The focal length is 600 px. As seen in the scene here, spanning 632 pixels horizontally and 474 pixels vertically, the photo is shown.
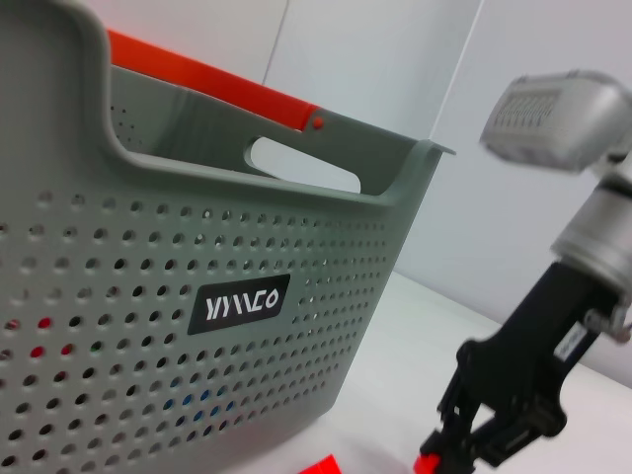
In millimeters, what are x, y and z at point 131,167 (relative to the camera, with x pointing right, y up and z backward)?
(-54, 22, -182)

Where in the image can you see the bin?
[198, 327]

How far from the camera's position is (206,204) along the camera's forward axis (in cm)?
21.5

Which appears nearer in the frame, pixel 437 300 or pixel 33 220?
pixel 33 220

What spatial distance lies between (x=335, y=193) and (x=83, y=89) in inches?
5.14

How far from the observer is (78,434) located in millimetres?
213

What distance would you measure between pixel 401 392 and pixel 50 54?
41.0cm

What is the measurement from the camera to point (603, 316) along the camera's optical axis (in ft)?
1.03

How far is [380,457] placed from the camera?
386mm

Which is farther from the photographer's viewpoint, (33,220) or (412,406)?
(412,406)

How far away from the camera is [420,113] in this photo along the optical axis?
837 millimetres

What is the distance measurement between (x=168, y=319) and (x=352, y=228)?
11.7 centimetres

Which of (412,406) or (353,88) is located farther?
(353,88)

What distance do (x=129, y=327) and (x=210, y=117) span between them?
320 millimetres

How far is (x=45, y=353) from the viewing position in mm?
191

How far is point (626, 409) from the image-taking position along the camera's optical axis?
2.171 ft

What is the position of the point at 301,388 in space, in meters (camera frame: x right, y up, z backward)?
(-0.005, -0.082, -0.337)

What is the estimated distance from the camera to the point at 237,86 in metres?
0.50
